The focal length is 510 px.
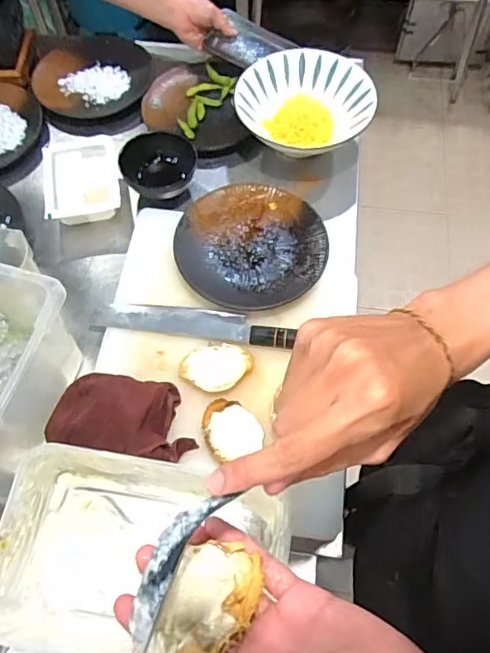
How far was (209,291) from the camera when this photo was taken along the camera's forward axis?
0.634 m

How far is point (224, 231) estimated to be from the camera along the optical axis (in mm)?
679

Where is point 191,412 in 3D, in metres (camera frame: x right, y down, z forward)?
(-0.061, 0.099, 0.574)

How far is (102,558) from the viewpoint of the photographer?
0.492m

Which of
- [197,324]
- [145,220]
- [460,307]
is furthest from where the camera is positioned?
[145,220]

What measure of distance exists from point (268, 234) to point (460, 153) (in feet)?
4.799

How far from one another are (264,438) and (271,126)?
46.3 centimetres

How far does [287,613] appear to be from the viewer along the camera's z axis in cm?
29.3

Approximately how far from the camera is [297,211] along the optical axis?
686 millimetres

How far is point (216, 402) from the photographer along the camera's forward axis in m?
0.566

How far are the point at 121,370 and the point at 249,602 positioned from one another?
0.360 meters

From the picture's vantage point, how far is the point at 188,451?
0.552 m

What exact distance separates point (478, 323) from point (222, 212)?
1.472 feet

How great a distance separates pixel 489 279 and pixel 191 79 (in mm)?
649

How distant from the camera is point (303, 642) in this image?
11.06 inches

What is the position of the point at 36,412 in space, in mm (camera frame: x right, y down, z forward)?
(-239, 98, 574)

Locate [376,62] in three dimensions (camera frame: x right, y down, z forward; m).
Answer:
(0.494, -0.994, 1.941)

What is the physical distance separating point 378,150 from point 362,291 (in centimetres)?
55.5

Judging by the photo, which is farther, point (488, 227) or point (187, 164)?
point (488, 227)

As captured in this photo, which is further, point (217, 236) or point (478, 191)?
point (478, 191)

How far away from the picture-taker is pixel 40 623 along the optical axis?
46.3 cm

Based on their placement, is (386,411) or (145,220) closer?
(386,411)

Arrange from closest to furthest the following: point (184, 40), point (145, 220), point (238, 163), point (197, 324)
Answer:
point (197, 324) → point (145, 220) → point (238, 163) → point (184, 40)
